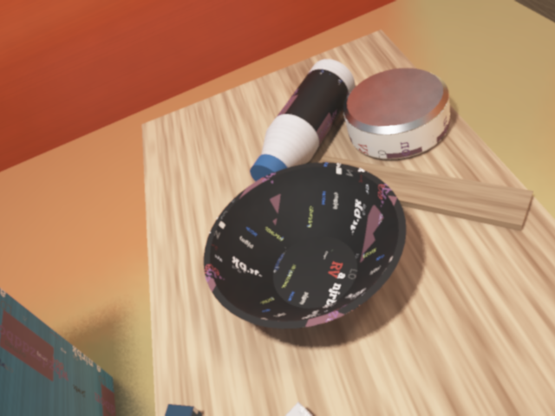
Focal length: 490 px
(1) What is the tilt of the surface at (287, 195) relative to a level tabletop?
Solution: 53°
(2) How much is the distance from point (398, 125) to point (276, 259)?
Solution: 14 centimetres
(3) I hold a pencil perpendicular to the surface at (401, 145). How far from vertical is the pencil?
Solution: 90°
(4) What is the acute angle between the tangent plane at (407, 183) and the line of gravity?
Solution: 90°
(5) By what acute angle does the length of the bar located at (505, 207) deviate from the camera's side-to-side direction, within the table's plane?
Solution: 30°
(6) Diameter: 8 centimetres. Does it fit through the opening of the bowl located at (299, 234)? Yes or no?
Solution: yes
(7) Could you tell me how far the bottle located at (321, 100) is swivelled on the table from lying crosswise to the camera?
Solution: 61°
